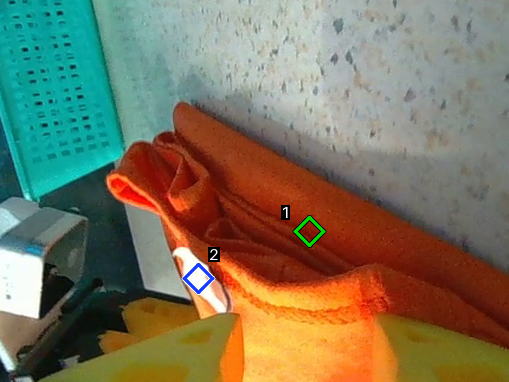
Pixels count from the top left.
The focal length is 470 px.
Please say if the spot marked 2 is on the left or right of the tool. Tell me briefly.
From what I can see, left.
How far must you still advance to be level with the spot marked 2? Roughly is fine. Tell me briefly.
Roughly 2 inches.
